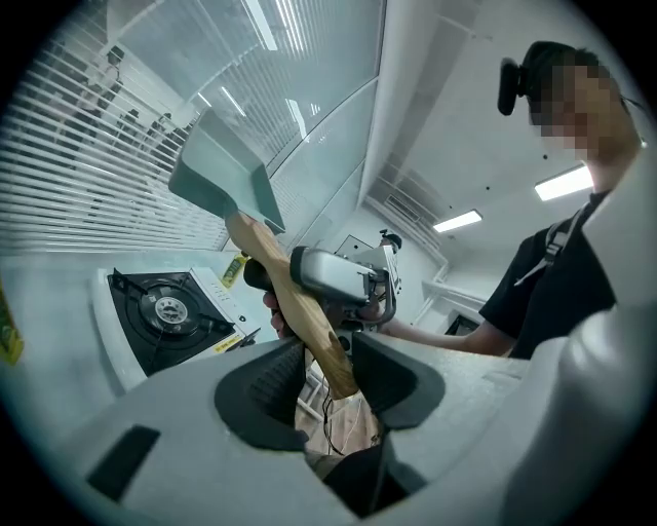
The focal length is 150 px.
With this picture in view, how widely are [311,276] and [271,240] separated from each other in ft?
0.14

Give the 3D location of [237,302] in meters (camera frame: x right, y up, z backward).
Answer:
(-0.255, -0.116, -0.380)

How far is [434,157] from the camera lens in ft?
6.20

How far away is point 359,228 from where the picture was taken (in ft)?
12.51

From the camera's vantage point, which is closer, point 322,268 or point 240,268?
point 322,268

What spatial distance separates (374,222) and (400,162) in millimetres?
1575

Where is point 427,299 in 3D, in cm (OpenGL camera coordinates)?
(265.7, -108.2, -380.4)

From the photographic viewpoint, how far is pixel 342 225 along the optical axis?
3679 millimetres

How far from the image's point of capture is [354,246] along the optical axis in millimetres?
3662

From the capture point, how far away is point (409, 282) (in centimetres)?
381.7

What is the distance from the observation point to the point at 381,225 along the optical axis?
3.76 meters

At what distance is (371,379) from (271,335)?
0.49 meters

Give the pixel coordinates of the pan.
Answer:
(221, 176)

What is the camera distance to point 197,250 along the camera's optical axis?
60.4 centimetres

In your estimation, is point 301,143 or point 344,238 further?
point 344,238

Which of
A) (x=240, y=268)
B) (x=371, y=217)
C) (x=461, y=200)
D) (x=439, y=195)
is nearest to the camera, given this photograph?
(x=240, y=268)

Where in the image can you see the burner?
(165,313)

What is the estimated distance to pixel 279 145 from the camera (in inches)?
24.89

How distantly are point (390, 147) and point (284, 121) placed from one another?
2.38 metres
